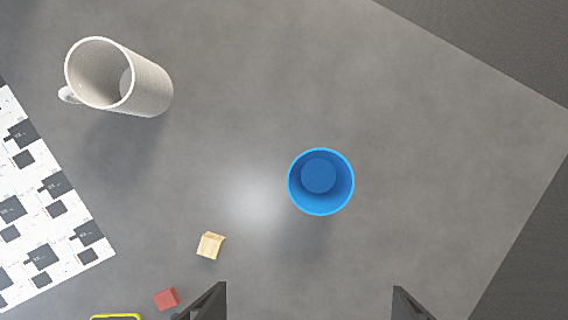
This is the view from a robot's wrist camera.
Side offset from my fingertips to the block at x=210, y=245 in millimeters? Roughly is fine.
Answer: left 149
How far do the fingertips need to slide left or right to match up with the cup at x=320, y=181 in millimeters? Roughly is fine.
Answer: right 11
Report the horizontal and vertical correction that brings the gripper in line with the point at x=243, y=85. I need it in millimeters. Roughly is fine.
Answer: left 99 and up 146
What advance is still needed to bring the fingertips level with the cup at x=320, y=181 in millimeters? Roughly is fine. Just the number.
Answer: 376
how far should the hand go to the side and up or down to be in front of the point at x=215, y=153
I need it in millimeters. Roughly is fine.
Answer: left 144 and up 50
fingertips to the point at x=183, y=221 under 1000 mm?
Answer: Yes.
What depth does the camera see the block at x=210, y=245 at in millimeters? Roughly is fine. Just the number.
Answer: 487
